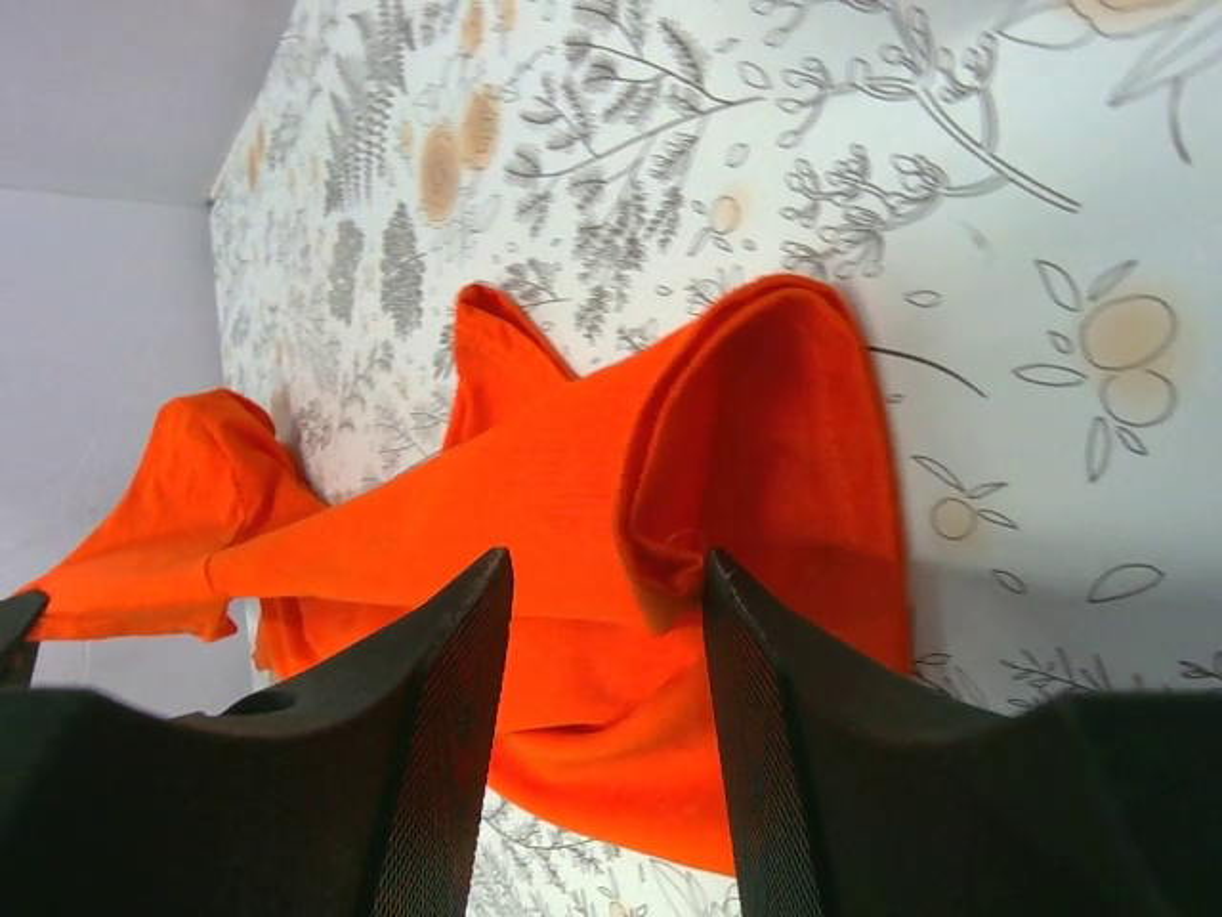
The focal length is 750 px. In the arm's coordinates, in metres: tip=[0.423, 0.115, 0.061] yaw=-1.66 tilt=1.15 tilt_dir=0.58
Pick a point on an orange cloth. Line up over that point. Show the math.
Orange cloth: at (736, 438)
Going straight down, the gripper lands at: (640, 558)
Error right in the picture: about 0.000 m
Error up in the picture: about 0.024 m
Picture right, in the arm's axes = (cos(yaw), sin(yaw)) = (cos(-1.66), sin(-1.66)) = (-0.089, -0.996)
Picture up, in the arm's axes = (-sin(yaw), cos(yaw)) = (0.996, -0.089)
Move = error right * picture right + error up * picture up = 0.000 * (-0.089, -0.996) + 0.024 * (0.996, -0.089) = (0.024, -0.002) m
Target = tip + move = (0.423, 0.115) + (0.024, -0.002) = (0.447, 0.113) m
Distance to move = sqrt(0.024^2 + (-0.002)^2) = 0.024 m
Lined up before moving (within 0.02 m)? 0.024 >= 0.02, so no
